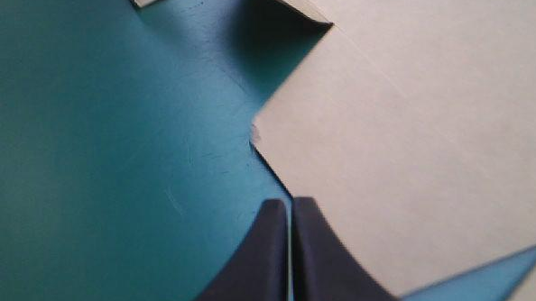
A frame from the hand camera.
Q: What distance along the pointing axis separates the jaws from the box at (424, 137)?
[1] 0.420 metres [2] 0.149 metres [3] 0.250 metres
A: [2] 0.149 metres
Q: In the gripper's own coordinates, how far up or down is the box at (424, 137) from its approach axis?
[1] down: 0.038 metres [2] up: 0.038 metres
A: [1] down: 0.038 metres
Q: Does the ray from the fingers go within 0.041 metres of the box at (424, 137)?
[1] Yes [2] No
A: [2] No
